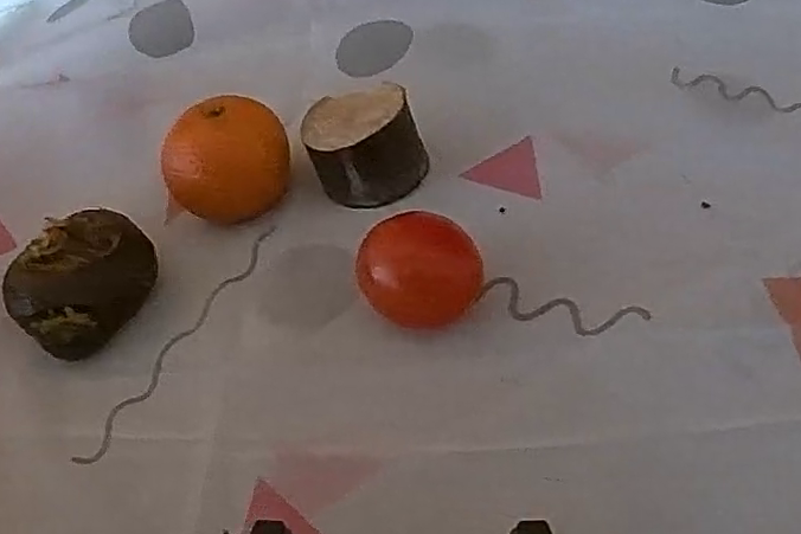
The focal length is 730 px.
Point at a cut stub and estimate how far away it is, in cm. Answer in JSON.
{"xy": [365, 145], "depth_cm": 19.6}
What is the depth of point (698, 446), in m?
0.14
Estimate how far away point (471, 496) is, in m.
0.15
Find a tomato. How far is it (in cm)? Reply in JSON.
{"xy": [418, 269], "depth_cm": 16.6}
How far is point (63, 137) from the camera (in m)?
0.26
